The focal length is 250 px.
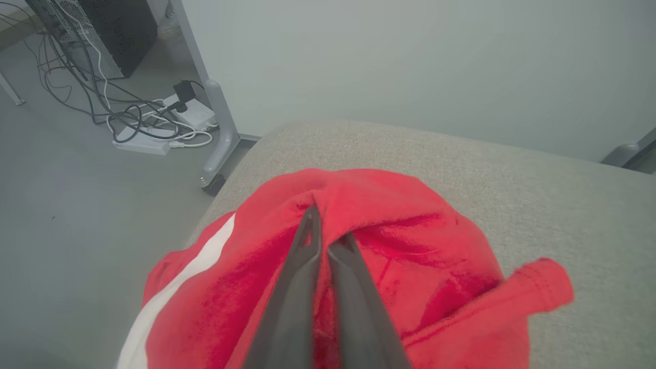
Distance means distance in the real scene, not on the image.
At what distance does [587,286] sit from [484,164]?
140 mm

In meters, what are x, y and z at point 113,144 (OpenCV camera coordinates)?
(-0.715, -0.171, 0.814)

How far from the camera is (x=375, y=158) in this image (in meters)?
0.281

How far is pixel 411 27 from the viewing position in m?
0.421

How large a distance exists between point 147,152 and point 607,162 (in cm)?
121.1

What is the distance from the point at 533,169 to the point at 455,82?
28.4cm

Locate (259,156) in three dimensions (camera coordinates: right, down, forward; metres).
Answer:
(-0.086, -0.050, 0.313)

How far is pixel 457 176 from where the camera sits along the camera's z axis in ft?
0.849

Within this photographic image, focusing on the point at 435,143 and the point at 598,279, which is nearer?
the point at 598,279

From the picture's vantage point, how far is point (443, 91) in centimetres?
49.6

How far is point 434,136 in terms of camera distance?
0.309 m

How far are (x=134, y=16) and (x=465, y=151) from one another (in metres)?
1.530

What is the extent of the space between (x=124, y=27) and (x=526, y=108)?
149.2 centimetres

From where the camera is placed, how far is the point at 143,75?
1.093 meters

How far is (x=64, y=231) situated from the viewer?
634mm

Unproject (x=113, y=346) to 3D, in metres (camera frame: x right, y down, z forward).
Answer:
(-0.432, 0.301, 0.483)

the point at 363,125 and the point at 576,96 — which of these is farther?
the point at 576,96

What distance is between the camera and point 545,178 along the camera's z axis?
25.7 cm

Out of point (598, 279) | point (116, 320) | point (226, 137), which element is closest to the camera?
point (598, 279)

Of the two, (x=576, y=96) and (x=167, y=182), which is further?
(x=167, y=182)

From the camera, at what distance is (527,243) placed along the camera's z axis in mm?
207

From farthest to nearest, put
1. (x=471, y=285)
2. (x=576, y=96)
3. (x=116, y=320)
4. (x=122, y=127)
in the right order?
(x=122, y=127) > (x=116, y=320) > (x=576, y=96) > (x=471, y=285)

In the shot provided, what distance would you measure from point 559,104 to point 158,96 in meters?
1.269
